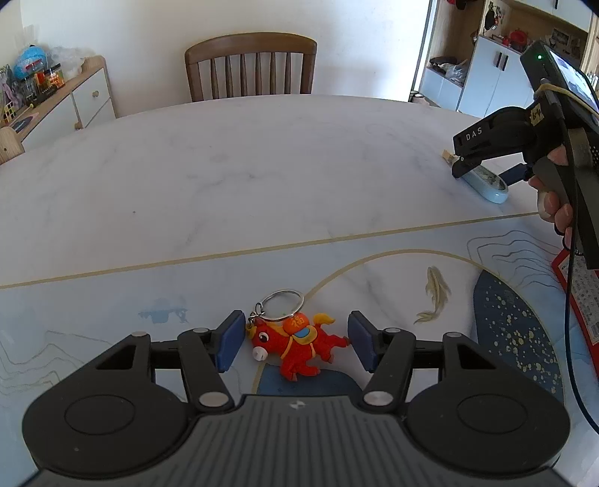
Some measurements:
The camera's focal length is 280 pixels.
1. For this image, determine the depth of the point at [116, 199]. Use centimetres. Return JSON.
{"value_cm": 23.4}
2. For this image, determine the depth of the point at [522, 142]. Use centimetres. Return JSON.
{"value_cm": 17.2}
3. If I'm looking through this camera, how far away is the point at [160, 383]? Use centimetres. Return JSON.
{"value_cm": 13.8}
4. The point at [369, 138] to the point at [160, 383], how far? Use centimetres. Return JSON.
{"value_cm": 33.1}
